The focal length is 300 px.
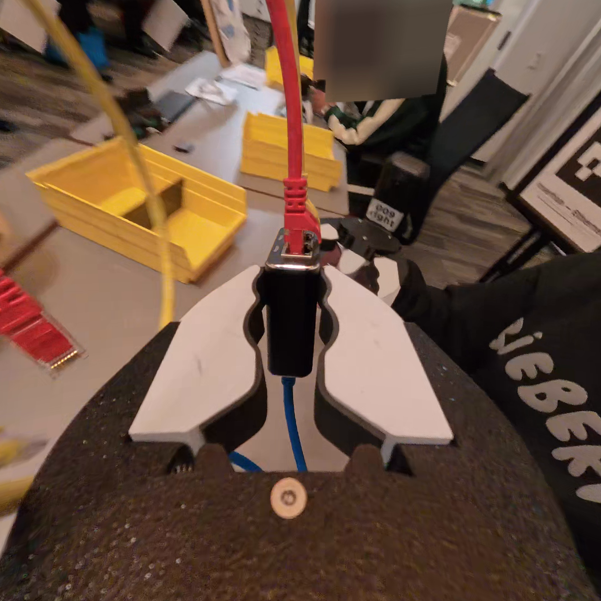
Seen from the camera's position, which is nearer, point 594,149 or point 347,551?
point 347,551

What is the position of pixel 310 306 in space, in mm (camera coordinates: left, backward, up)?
(-4, -127, -2)

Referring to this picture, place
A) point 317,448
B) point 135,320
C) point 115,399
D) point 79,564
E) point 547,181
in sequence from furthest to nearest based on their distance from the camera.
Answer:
point 547,181
point 135,320
point 317,448
point 115,399
point 79,564

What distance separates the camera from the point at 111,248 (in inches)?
20.53

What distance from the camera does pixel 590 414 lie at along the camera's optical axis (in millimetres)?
308

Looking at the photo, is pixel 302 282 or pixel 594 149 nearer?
pixel 302 282

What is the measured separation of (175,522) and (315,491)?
2.3 cm

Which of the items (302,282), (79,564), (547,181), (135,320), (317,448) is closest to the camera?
(79,564)

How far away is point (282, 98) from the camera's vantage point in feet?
4.37

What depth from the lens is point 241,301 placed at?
0.10 metres

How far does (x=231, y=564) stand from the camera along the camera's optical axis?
0.139ft

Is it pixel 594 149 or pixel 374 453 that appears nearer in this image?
pixel 374 453

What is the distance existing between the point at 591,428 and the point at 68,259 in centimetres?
73.4

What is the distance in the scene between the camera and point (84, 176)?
1.757 ft

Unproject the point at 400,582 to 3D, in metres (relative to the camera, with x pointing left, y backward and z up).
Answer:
(-0.014, -0.042, -0.038)

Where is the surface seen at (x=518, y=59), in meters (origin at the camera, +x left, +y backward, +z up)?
(-2.197, -3.034, 2.445)

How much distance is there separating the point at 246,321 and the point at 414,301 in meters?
0.41

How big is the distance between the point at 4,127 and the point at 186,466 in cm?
272.1

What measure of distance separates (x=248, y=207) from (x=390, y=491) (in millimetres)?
739

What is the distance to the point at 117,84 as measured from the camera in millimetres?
2578

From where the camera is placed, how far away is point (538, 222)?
2.204ft

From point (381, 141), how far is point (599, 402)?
104.9 cm

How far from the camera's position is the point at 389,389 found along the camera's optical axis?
73 mm
